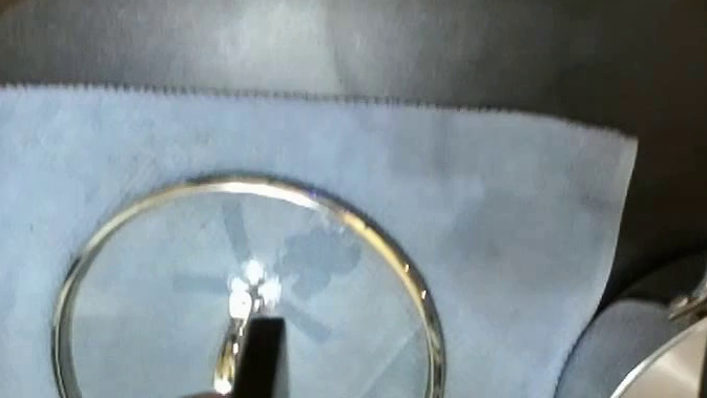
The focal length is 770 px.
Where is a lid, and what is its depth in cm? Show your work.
Location: (231, 249)
Opposite edges: (61, 293), (441, 341)
Size in the image = √((441 - 61)² + (341 - 293)²) = 383 px
Physical size ≈ 24.4 cm
Distance = focal length · physical size / size in the image = 770 · 24.4 / 383 = 49.1 cm
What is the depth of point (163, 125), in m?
0.462
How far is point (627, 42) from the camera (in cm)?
43.3
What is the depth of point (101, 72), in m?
0.458
